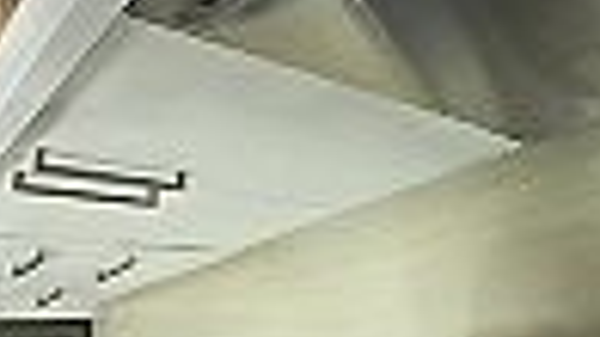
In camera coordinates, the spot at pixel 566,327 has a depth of 93cm.
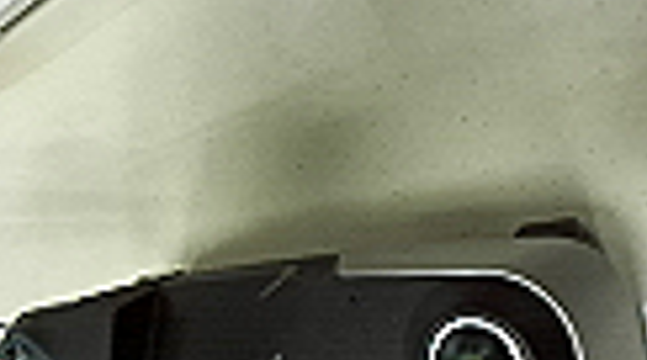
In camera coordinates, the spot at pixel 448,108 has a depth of 59cm.
